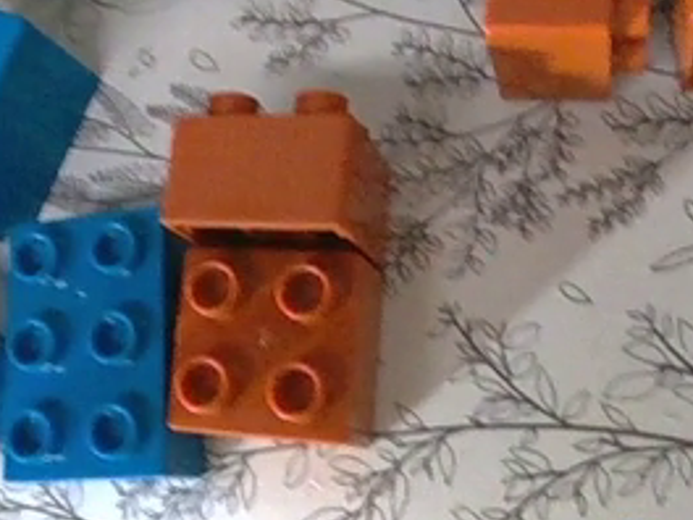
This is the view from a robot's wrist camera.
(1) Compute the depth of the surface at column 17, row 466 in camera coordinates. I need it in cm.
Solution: 17.9
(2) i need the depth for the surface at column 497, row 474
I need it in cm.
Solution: 17.8
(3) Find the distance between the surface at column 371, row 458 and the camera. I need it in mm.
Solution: 184
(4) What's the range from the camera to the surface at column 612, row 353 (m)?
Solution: 0.178
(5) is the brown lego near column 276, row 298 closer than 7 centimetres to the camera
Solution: No
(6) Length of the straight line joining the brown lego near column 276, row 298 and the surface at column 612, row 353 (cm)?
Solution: 5.7
